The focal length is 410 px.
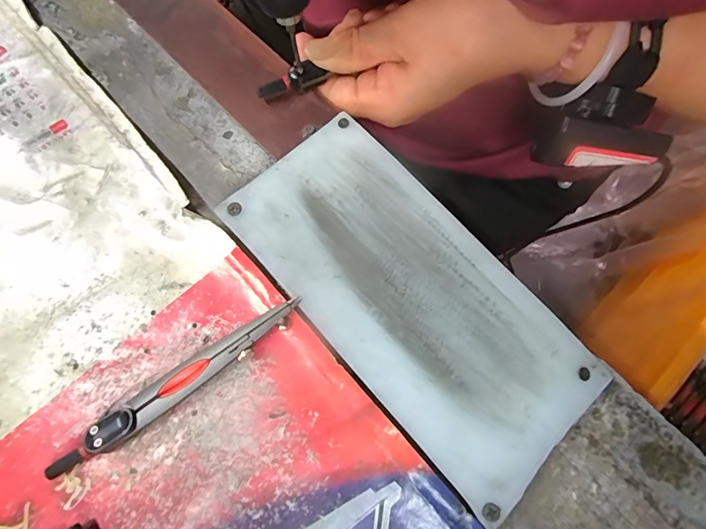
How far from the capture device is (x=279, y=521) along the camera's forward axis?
187 mm

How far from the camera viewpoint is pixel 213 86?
9.69 inches

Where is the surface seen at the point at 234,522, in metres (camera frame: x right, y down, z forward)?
(-0.053, 0.114, 0.185)

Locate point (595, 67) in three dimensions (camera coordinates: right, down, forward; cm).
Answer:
(13.0, -10.6, 22.1)

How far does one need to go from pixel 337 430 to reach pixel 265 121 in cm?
17.5

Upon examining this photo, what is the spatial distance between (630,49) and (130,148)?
27.8 centimetres

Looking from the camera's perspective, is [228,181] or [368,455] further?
[228,181]

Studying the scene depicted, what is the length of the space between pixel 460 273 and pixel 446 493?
0.333 ft

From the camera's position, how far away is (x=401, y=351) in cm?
20.0

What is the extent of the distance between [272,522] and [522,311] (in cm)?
15.3

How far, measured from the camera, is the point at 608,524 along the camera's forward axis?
19.3 centimetres

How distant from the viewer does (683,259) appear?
1.736 feet

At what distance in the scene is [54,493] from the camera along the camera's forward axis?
185 mm

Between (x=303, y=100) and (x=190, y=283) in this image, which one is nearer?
(x=190, y=283)

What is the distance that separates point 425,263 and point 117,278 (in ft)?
0.53

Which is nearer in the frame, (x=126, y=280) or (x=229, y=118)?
(x=126, y=280)

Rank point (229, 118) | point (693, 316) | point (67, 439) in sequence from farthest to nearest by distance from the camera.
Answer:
point (693, 316), point (229, 118), point (67, 439)

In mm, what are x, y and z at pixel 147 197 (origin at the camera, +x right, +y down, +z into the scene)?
(-114, -37, 222)

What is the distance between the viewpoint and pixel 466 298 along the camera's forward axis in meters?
0.21

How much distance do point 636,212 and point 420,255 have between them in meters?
0.59

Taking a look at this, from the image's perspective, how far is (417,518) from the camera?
0.19m

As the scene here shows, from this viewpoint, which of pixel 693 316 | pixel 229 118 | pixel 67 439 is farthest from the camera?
pixel 693 316

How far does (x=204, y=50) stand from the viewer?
252 millimetres
